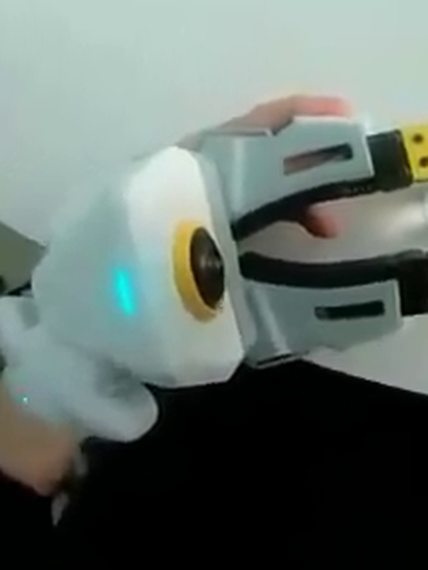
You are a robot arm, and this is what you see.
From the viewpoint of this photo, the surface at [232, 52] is 211 mm away.
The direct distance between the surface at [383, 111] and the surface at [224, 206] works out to 111 mm.
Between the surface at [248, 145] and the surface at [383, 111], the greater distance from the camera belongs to the surface at [383, 111].
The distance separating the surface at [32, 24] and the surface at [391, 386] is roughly 348 mm.
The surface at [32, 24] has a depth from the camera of 250 mm.
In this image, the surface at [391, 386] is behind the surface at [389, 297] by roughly 87 mm.
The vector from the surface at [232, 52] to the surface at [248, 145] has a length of 99 mm.
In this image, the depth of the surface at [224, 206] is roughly 152 mm.
